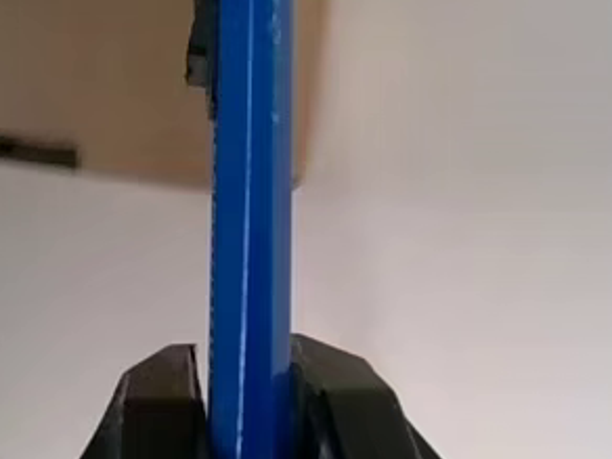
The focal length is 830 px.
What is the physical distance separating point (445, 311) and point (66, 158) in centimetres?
9.8

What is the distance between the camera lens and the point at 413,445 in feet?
0.23

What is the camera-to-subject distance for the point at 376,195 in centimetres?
19.9

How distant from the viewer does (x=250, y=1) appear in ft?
0.25

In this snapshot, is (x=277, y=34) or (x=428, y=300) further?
(x=428, y=300)

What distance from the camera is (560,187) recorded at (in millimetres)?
191

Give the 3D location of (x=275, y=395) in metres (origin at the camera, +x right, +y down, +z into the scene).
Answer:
(-0.003, 0.014, 0.070)

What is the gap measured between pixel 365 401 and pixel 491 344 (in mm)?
130

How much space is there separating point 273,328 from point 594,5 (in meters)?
0.14

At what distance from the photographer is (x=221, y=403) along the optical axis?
7.0 centimetres

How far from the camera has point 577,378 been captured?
0.20 m

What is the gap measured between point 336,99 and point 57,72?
7.3 centimetres

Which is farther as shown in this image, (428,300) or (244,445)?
(428,300)

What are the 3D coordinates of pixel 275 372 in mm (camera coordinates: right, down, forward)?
(-3, 12, 71)

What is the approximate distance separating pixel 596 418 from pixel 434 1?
10.2 centimetres

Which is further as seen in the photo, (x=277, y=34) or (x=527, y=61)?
(x=527, y=61)

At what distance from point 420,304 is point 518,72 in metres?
0.06

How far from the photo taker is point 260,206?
7.3 cm

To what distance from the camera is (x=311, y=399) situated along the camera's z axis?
0.07 metres

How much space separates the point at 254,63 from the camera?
0.247ft

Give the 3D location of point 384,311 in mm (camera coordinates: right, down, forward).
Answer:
(18, 20, 202)
